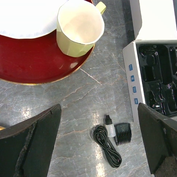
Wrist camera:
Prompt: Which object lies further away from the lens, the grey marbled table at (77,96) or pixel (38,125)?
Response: the grey marbled table at (77,96)

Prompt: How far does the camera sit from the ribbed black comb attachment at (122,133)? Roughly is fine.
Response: 14 inches

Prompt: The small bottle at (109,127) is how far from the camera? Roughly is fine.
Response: 14 inches

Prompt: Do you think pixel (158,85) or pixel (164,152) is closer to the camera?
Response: pixel (164,152)

